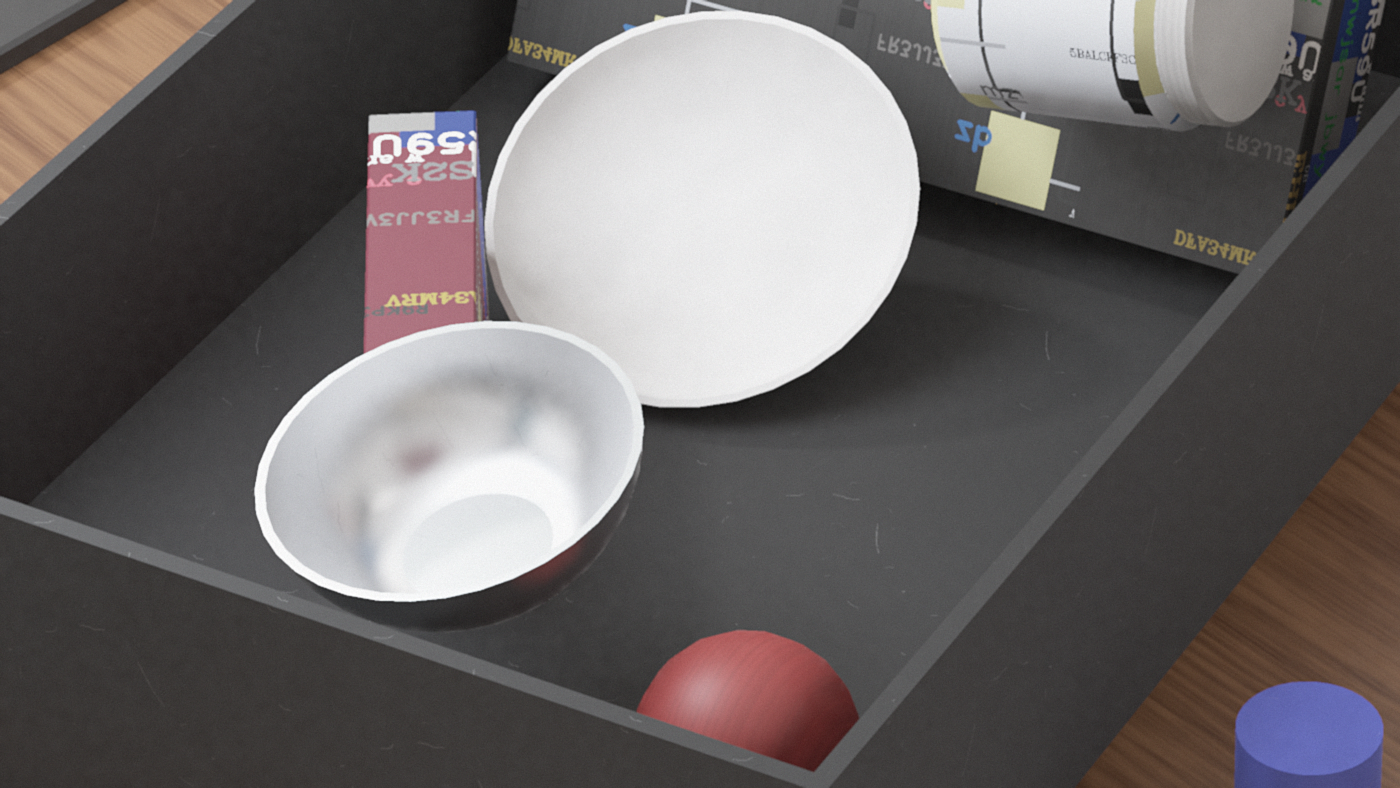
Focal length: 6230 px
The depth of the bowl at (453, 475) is 2.1 m.
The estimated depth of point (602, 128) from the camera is 2.3 m.
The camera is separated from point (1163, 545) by 2.1 m.
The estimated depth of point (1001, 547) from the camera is 2.1 m.
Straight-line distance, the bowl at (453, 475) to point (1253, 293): 0.3 m.
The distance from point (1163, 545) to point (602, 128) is 0.3 m.
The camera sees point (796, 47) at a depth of 2.3 m.
